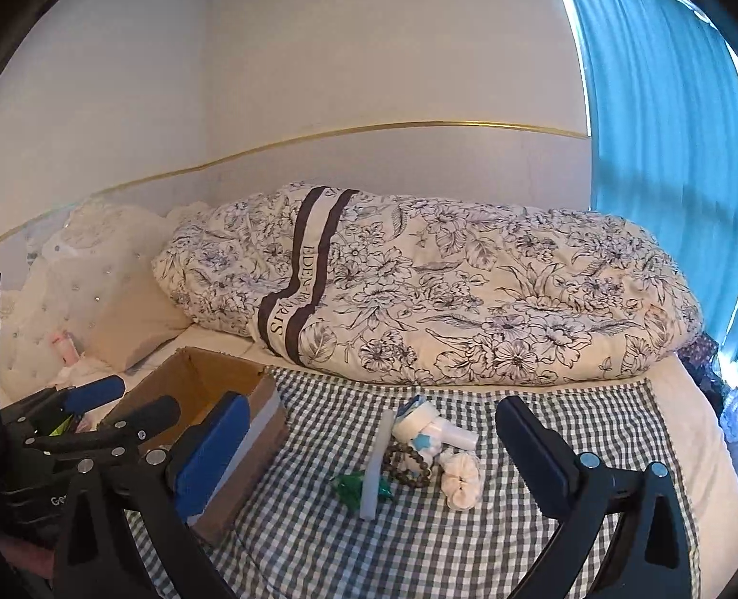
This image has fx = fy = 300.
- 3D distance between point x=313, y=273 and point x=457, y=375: 19 inches
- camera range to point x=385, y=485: 14 inches
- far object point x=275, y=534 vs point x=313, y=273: point x=313, y=273
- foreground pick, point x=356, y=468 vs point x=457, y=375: point x=356, y=468
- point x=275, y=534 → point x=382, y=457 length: 8 inches
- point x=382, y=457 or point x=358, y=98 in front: point x=382, y=457
